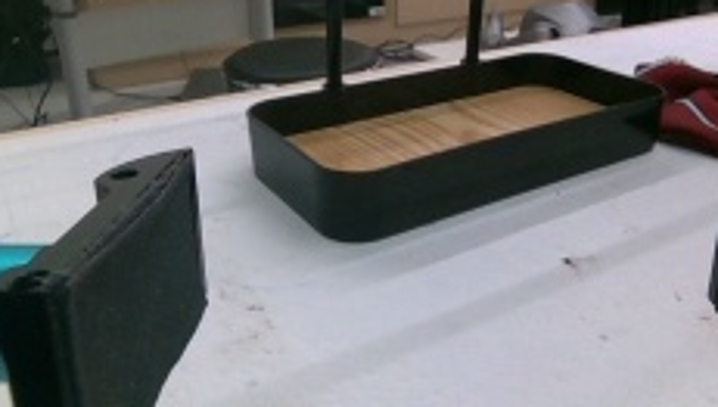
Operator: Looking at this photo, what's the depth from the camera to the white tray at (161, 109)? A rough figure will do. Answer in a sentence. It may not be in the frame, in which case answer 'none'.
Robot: none
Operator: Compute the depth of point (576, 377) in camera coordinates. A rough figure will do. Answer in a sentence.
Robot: I'd estimate 196 millimetres.
